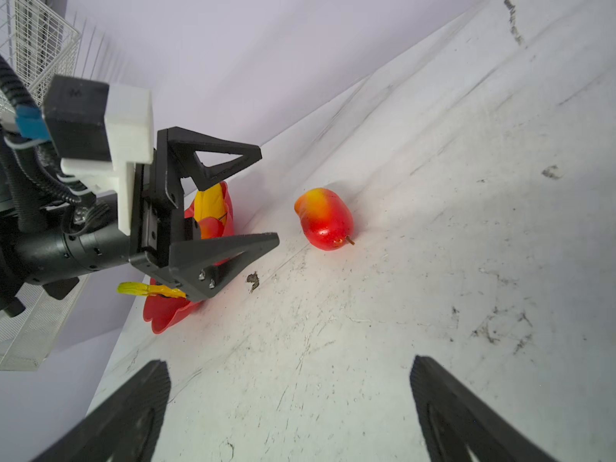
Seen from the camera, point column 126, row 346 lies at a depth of 57 centimetres.
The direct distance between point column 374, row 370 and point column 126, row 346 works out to 61 centimetres.
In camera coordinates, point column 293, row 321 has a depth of 27 centimetres.
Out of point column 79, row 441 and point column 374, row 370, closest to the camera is point column 79, row 441.
